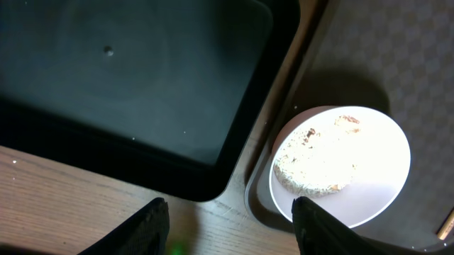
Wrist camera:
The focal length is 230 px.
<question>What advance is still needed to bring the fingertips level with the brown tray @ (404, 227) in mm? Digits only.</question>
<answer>126</answer>
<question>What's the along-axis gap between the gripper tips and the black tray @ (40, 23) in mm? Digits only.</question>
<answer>137</answer>
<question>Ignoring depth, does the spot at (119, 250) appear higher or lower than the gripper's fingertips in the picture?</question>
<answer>lower</answer>
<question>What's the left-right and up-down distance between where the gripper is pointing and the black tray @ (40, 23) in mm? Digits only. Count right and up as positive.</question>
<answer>(-156, 67)</answer>
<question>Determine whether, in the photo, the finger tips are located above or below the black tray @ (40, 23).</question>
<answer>below</answer>
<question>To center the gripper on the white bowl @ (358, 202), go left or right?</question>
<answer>right</answer>
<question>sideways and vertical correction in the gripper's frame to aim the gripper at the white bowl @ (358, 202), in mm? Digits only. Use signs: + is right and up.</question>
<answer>(121, -83)</answer>
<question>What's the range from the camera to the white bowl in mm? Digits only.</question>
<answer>211</answer>
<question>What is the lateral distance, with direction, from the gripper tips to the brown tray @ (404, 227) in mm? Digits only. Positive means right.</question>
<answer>215</answer>
